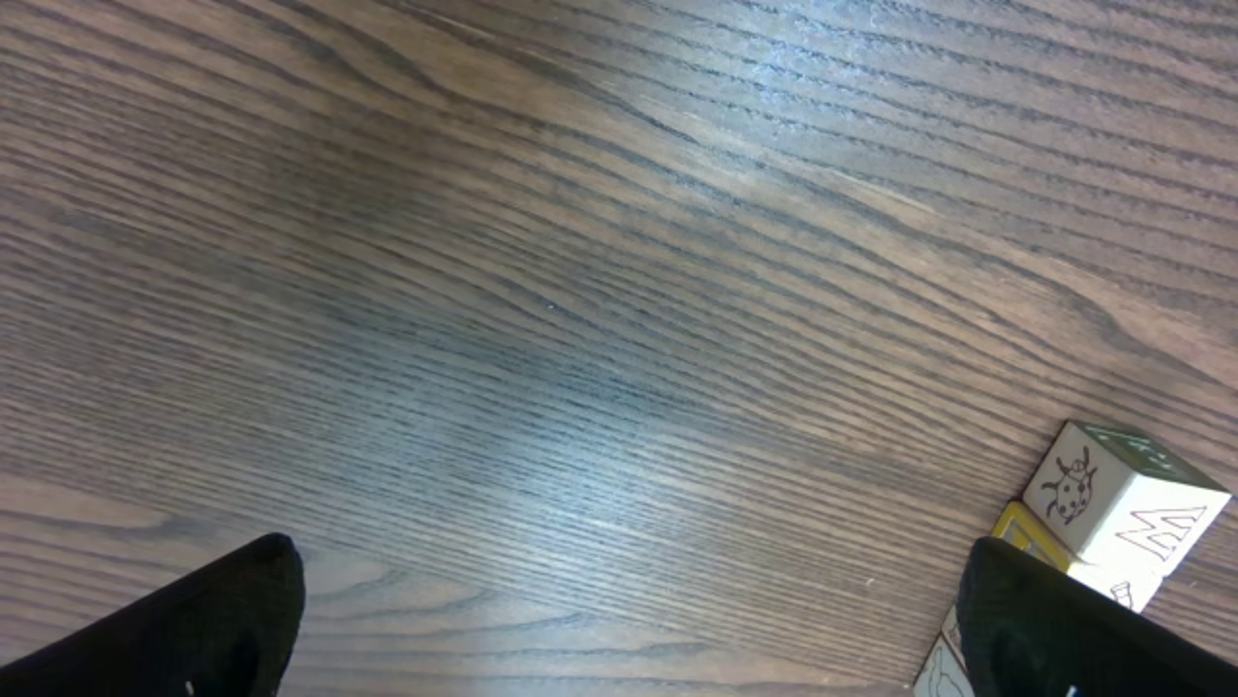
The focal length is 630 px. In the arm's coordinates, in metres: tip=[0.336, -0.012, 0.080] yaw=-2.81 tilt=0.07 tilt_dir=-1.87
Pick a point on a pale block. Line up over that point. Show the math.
Pale block: at (1119, 496)
Where the gripper would land: (604, 346)
Error right in the image ≈ 0.138 m
Error up in the image ≈ -0.032 m
Image right, in the arm's axes = (cos(yaw), sin(yaw)) = (cos(-2.81), sin(-2.81)) = (-0.946, -0.326)
Image up, in the arm's axes = (-sin(yaw), cos(yaw)) = (0.326, -0.946)
Move = error right × image right + error up × image up = 0.138 × (-0.946, -0.326) + (-0.032) × (0.326, -0.946) = (-0.141, -0.015) m
Goal = tip + move = (0.336, -0.012) + (-0.141, -0.015) = (0.195, -0.027) m
Length of the move = √((-0.141)² + (-0.015)²) = 0.142 m
Lined up to begin with (within 0.02 m)? 0.142 ≥ 0.02, so no
